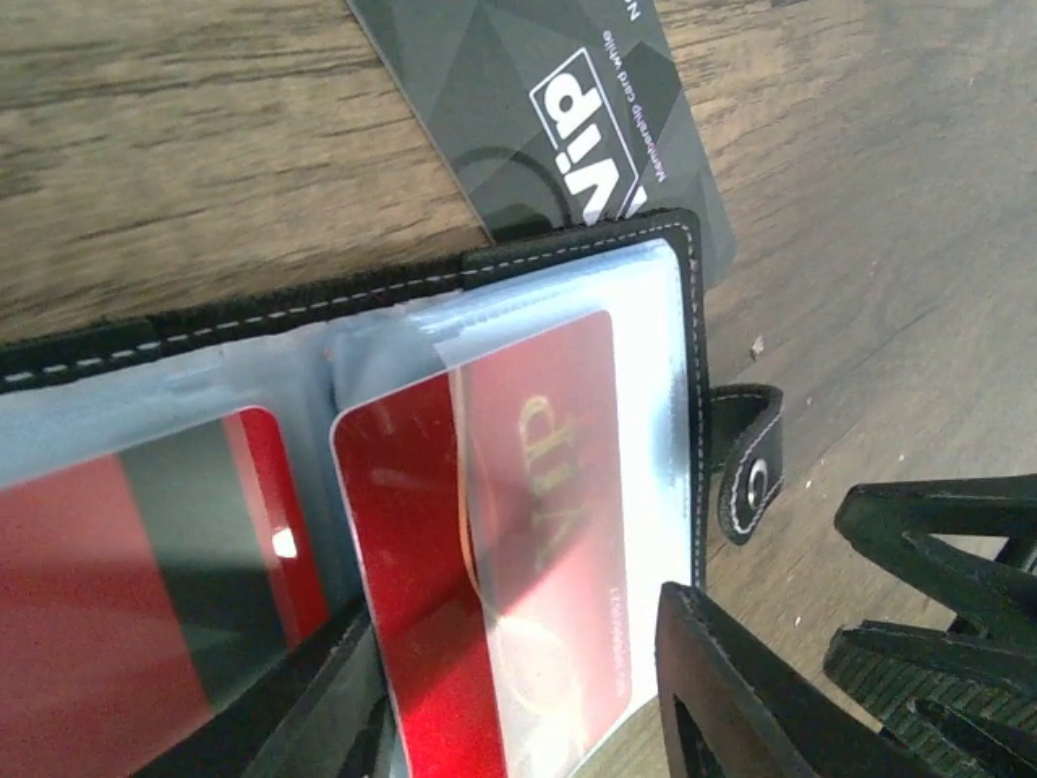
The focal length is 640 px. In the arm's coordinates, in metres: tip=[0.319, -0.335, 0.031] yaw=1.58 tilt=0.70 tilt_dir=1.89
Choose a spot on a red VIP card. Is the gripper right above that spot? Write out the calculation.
Red VIP card: pixel (486, 535)
Spot straight below the gripper: (504, 608)
Error right in the image ≈ -0.003 m
Error up in the image ≈ 0.014 m
Image right, in the arm's axes = (cos(yaw), sin(yaw)) = (cos(1.58), sin(1.58)) = (-0.009, 1.000)
Image up, in the arm's axes = (-sin(yaw), cos(yaw)) = (-1.000, -0.009)
Move = error right · image right + error up · image up = -0.003 · (-0.009, 1.000) + 0.014 · (-1.000, -0.009) = (-0.014, -0.003) m
Goal = tip + move = (0.319, -0.335) + (-0.014, -0.003) = (0.305, -0.338) m
Length of the move = √((-0.014)² + (-0.003)²) = 0.014 m
Lined up (within 0.02 m)? 0.014 < 0.02, so yes
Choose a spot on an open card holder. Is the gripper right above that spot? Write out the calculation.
Open card holder: pixel (324, 305)
Spot straight below the gripper: (504, 608)
Error right in the image ≈ -0.021 m
Error up in the image ≈ 0.048 m
Image right, in the arm's axes = (cos(yaw), sin(yaw)) = (cos(1.58), sin(1.58)) = (-0.009, 1.000)
Image up, in the arm's axes = (-sin(yaw), cos(yaw)) = (-1.000, -0.009)
Move = error right · image right + error up · image up = -0.021 · (-0.009, 1.000) + 0.048 · (-1.000, -0.009) = (-0.048, -0.021) m
Goal = tip + move = (0.319, -0.335) + (-0.048, -0.021) = (0.271, -0.356) m
Length of the move = √((-0.048)² + (-0.021)²) = 0.052 m
Lined up (within 0.02 m)? 0.052 ≥ 0.02, so no
